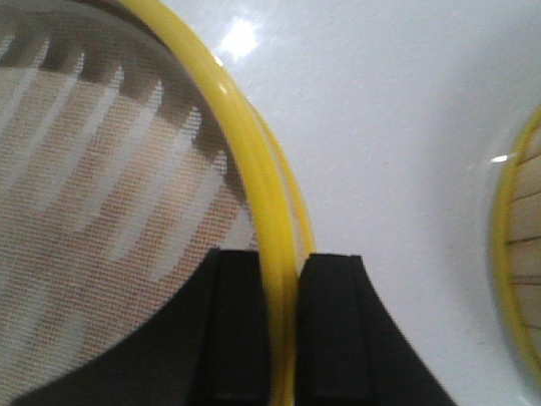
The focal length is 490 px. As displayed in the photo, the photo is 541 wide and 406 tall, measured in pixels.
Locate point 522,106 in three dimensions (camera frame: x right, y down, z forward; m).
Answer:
(0.129, -0.049, 0.248)

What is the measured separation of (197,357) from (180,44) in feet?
0.246

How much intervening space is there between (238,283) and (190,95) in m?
0.071

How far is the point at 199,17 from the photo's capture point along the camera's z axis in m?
0.264

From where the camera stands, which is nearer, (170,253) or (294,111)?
(170,253)

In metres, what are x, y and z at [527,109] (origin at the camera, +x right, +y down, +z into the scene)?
(0.132, -0.048, 0.248)

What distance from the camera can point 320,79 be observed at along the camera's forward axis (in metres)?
0.256

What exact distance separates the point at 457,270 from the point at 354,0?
0.151 metres

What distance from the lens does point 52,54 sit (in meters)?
0.165

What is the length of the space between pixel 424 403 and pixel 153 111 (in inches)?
4.70

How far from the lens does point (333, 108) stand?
0.254 metres

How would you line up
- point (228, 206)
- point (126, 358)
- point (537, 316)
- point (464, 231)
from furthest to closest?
1. point (464, 231)
2. point (537, 316)
3. point (228, 206)
4. point (126, 358)

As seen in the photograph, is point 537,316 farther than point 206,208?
Yes

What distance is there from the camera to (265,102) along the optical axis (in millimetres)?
256

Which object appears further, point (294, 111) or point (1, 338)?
point (294, 111)

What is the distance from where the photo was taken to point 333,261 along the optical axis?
0.374ft

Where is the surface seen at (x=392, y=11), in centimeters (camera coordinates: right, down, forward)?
(6.6, -10.3, 25.9)

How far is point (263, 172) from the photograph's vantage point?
0.362ft

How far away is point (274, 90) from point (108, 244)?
0.134 m

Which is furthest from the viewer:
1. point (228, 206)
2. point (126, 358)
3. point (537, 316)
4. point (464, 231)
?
point (464, 231)

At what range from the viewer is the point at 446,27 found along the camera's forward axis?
0.841 feet

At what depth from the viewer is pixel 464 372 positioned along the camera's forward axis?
233mm

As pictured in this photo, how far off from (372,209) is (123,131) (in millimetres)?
133
